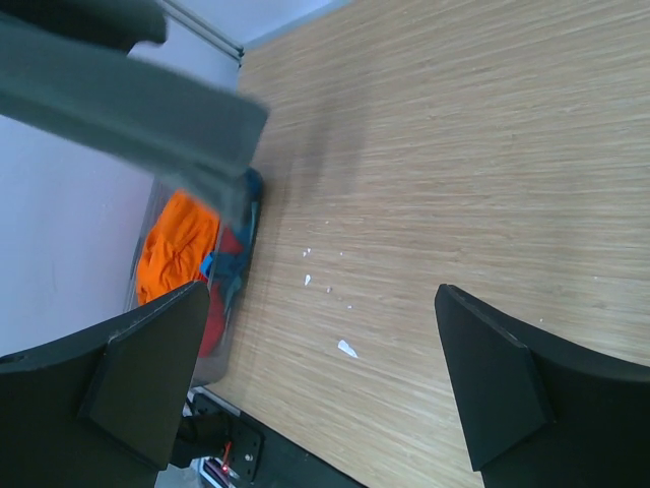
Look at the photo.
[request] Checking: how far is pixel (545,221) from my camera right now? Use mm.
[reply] Roughly 388 millimeters.
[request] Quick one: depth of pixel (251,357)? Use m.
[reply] Roughly 0.642 meters.
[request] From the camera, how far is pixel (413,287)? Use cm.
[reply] Roughly 47.0 centimeters.
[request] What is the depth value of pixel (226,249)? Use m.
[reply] Pixel (226,249) sits about 0.645 meters away.
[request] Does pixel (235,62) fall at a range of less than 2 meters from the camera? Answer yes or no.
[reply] Yes
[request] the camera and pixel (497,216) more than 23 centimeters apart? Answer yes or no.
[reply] Yes
